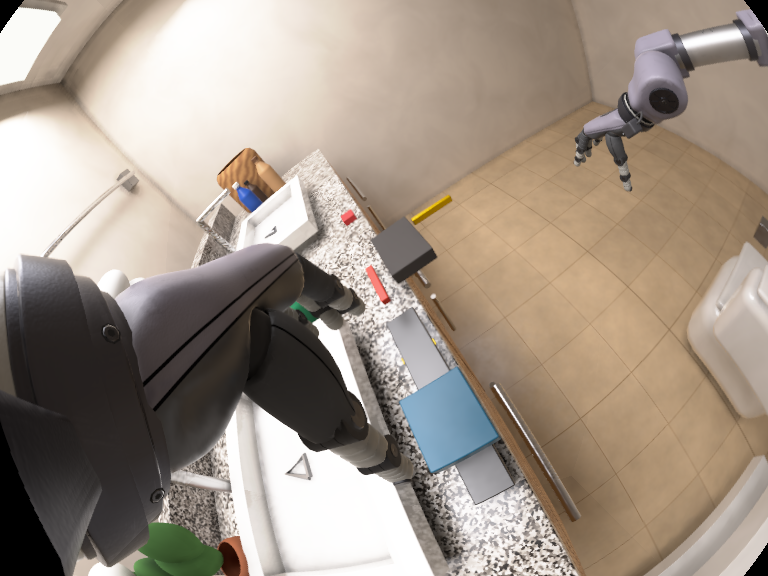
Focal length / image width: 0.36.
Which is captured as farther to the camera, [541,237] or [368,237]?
[541,237]

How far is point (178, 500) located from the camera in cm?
35.8

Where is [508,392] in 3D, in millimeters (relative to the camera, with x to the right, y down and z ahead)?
(571, 479, 1125)

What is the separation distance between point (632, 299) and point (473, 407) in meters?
1.36

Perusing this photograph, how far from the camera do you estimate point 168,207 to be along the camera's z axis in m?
1.37

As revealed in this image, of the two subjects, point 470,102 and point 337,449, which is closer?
point 337,449

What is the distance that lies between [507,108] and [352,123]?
51.45 inches

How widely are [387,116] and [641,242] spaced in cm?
178.1

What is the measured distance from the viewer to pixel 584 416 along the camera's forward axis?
0.88 m

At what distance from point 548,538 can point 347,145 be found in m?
1.99

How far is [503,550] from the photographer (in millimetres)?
212

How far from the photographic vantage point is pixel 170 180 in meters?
1.35

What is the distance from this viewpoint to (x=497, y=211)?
175.4cm

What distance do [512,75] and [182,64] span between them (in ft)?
7.67

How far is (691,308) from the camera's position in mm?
767

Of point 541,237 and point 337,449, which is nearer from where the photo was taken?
point 337,449

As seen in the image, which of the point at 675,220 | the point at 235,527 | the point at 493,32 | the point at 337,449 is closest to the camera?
the point at 337,449

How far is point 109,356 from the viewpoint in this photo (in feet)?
0.09

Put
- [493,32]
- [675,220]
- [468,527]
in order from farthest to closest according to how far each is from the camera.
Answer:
[493,32]
[675,220]
[468,527]

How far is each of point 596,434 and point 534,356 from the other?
48.5 cm

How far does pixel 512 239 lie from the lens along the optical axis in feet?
5.16

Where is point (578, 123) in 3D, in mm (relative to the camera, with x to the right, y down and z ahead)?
(1828, -1546, 1835)

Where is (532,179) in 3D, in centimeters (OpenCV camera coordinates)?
(110.3, -80.6, 175.3)
